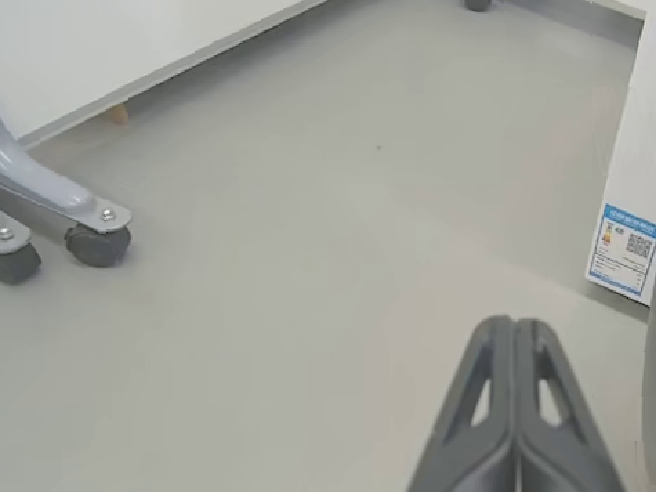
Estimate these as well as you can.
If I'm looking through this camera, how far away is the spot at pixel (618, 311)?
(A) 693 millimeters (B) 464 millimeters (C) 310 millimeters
(A) 693 millimeters
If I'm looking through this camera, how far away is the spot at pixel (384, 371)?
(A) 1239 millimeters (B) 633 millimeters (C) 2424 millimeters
(B) 633 millimeters
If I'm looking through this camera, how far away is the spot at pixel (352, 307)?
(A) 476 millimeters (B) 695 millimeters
(B) 695 millimeters
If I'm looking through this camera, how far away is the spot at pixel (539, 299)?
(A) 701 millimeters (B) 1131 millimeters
(A) 701 millimeters
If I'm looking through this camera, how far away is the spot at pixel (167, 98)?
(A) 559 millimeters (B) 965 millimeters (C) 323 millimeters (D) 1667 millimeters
(B) 965 millimeters
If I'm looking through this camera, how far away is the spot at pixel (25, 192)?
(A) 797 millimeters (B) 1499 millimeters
(A) 797 millimeters
